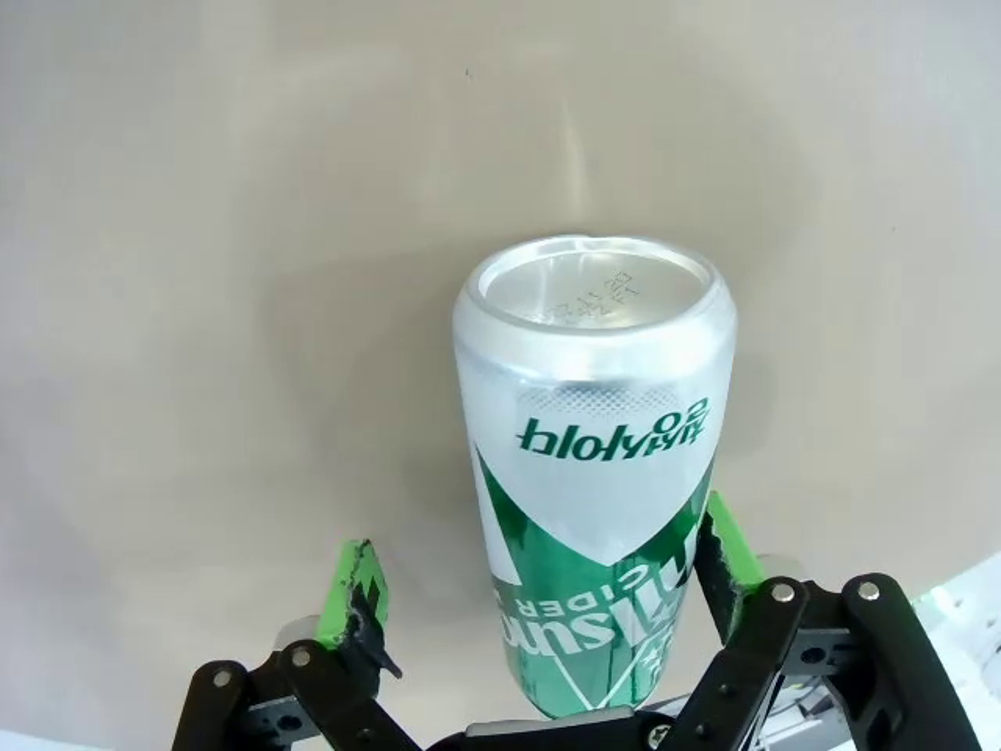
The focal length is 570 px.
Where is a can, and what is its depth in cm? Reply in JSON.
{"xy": [596, 340], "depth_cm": 9.3}
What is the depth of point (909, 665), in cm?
6.9
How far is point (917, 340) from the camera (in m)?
0.15
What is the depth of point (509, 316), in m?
0.10
